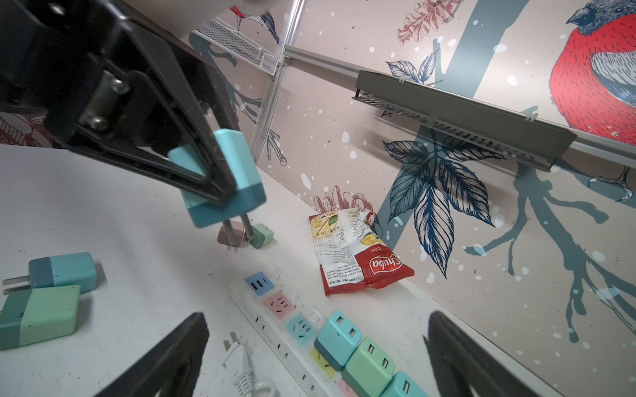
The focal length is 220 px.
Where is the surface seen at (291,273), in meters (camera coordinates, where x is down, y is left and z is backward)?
(0.138, 0.047, -0.417)

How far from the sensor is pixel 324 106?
767mm

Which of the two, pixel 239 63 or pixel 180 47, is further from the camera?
pixel 239 63

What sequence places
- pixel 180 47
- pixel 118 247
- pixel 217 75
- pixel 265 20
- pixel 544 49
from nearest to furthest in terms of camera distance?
pixel 180 47 < pixel 217 75 < pixel 118 247 < pixel 544 49 < pixel 265 20

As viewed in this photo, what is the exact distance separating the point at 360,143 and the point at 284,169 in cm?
31.8

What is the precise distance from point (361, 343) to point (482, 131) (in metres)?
0.381

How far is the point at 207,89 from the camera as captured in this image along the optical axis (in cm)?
14.6

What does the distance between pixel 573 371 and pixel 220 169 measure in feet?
2.430

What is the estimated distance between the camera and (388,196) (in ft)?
2.151

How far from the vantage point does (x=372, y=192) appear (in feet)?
2.233

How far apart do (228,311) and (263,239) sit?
15.3cm

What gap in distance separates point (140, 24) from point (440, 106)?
0.459m

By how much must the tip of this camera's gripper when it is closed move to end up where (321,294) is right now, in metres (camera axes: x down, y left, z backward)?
(0.117, -0.010, -0.306)

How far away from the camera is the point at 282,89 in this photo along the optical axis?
86.3 cm

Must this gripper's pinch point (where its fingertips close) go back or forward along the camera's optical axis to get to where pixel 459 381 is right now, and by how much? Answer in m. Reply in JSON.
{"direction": "back", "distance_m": 0.018}

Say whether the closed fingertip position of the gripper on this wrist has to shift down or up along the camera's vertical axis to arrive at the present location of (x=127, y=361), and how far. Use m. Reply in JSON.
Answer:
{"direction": "down", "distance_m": 0.100}

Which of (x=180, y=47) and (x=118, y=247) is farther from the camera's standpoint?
(x=118, y=247)

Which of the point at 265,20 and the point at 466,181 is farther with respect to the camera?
the point at 265,20

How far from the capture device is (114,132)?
0.360 feet

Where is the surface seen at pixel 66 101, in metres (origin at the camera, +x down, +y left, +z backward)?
(-0.040, 0.114, -0.101)

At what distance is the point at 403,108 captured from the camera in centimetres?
47.0

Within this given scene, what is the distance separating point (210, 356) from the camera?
24.6 centimetres

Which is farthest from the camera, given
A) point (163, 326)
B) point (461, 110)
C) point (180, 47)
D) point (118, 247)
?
point (461, 110)

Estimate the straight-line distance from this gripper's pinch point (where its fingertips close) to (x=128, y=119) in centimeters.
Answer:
12.8

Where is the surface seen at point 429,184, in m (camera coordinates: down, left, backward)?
(-0.027, -0.300, -0.595)

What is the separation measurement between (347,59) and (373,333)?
2.326 feet

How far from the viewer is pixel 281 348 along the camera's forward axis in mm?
268
